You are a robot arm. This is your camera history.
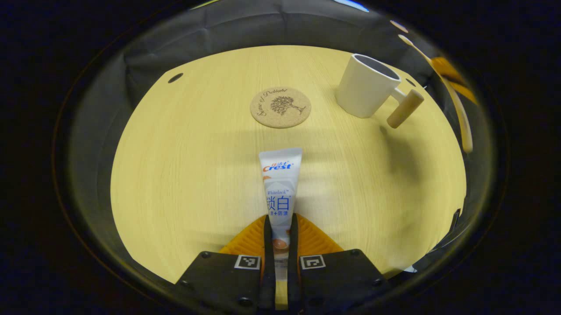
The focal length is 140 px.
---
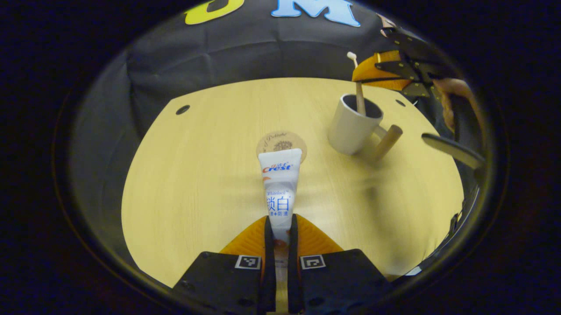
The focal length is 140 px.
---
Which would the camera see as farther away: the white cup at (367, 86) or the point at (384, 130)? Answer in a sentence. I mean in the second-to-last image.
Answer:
That's the point at (384, 130).
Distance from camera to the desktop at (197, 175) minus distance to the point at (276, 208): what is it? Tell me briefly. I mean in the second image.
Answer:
11.5 centimetres farther.
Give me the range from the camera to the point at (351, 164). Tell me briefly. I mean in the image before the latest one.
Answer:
Somewhere near 17.9 centimetres.
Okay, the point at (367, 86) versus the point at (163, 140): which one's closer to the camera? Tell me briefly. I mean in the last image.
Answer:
Going with the point at (163, 140).
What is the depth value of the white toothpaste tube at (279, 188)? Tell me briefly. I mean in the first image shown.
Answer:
Somewhere near 12.9 centimetres.
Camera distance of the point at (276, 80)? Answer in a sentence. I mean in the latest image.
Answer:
It's 48.2 centimetres away.
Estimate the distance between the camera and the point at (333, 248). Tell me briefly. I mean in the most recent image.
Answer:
Maybe 8.1 centimetres.
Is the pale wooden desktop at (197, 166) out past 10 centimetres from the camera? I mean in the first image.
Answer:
yes
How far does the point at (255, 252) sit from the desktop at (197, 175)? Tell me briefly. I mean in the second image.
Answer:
roughly 22.4 centimetres
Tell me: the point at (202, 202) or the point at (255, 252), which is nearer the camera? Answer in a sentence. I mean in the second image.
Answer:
That would be the point at (255, 252).
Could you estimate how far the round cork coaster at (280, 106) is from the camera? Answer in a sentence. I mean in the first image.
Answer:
It's roughly 21.7 centimetres from the lens.
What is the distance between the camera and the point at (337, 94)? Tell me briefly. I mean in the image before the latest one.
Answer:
Approximately 21.6 centimetres.
